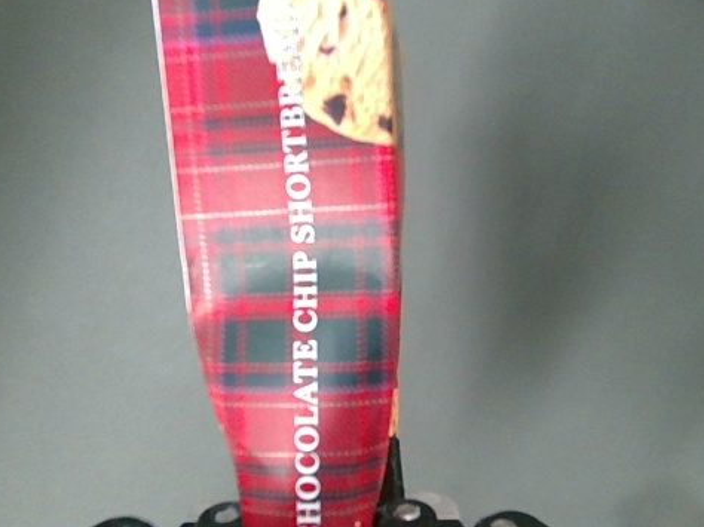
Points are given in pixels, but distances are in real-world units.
<question>Tell me how far it is between the point at (97, 229) and the point at (132, 213).</question>
<answer>3.2 centimetres.</answer>
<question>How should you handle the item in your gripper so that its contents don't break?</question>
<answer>Hold it with a gentle, steady grip and avoid squeezing or dropping it, since shortbread crumbles easily.</answer>
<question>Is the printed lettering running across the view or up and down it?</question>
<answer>The lettering runs up and down the view, turned on its side.</answer>
<question>Let me know the depth of the red cookie box @ (293, 281).</question>
<answer>10.0 centimetres.</answer>
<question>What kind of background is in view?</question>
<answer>It is a plain grey surface with some soft, darker shading.</answer>
<question>How long would a straight line from the point at (664, 358) to the red cookie box @ (293, 281) be?</question>
<answer>40.9 centimetres.</answer>
